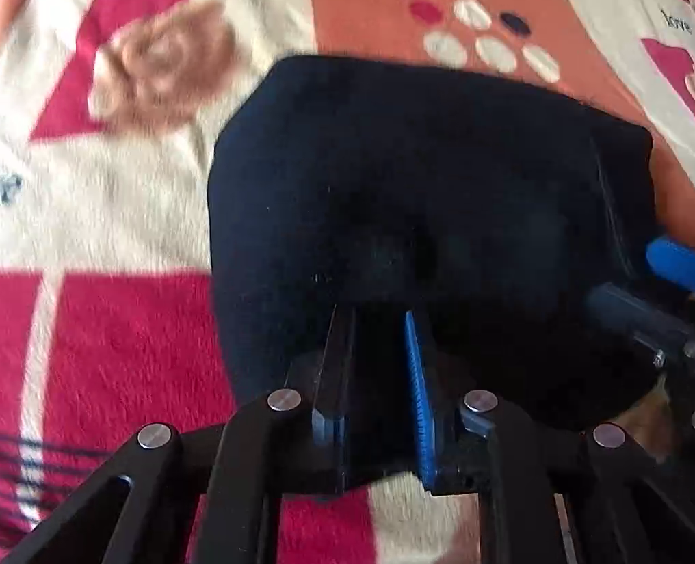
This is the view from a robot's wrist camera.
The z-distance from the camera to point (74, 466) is 128 mm.
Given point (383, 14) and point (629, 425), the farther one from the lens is point (383, 14).
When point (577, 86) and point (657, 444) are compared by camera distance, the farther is point (577, 86).
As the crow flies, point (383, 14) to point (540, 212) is 207 mm.
